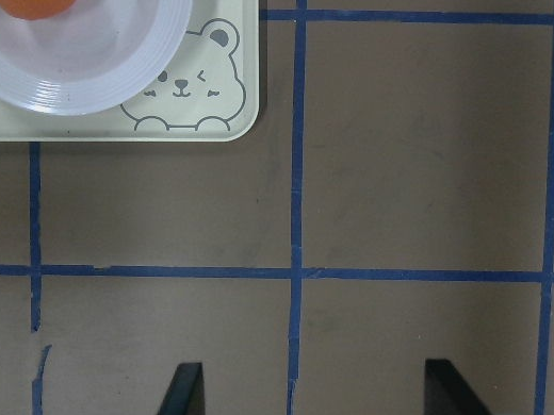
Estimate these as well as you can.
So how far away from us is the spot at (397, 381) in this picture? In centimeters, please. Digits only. 47.7
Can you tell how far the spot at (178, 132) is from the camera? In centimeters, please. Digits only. 45.6
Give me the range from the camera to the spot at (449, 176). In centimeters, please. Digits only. 46.3
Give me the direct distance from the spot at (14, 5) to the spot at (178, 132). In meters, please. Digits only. 0.164
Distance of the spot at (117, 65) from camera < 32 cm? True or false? false
